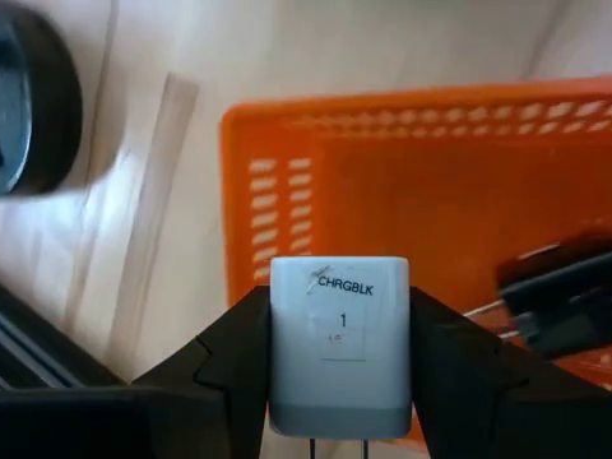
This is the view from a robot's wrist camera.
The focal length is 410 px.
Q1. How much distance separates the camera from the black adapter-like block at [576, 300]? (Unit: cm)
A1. 15.9 centimetres

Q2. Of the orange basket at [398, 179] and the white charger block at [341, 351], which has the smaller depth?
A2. the white charger block

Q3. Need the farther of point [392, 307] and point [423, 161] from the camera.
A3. point [423, 161]

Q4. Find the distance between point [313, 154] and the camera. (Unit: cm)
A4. 20.0 centimetres

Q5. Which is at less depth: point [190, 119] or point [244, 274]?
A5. point [244, 274]

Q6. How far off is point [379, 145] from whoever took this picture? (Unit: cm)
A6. 19.7 centimetres

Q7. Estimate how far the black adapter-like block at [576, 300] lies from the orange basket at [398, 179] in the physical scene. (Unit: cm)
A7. 8.7 centimetres

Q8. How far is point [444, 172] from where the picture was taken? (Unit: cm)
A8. 18.8 centimetres

